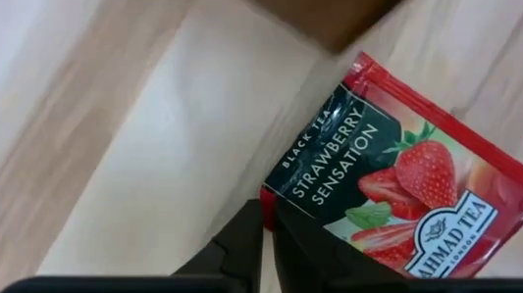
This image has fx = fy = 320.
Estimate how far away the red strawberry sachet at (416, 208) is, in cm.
9.7
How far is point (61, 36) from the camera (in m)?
0.087
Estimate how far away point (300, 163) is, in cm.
9.4
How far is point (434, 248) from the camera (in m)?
0.095
